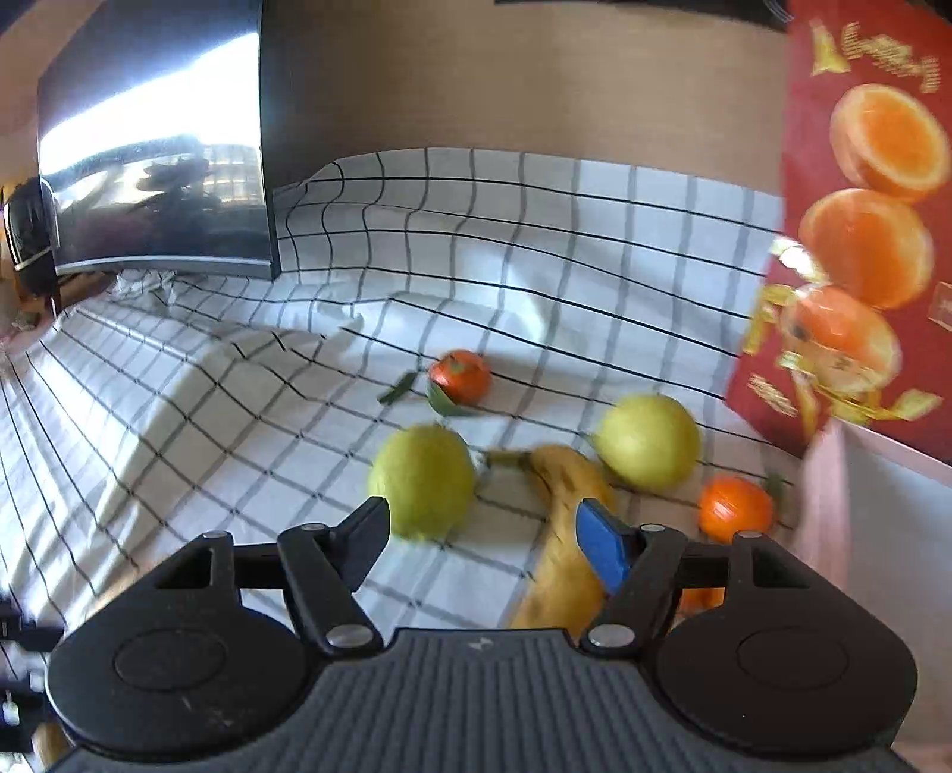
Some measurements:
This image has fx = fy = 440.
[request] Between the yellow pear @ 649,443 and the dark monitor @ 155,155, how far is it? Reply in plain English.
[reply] Roughly 51.2 cm in a straight line.
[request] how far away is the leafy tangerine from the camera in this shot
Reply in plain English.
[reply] Approximately 31.2 cm.
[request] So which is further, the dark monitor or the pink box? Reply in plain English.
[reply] My answer is the dark monitor.
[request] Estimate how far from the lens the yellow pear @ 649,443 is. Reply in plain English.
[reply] About 23.0 cm from the camera.
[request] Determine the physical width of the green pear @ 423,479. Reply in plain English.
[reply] The green pear @ 423,479: about 5.6 cm.
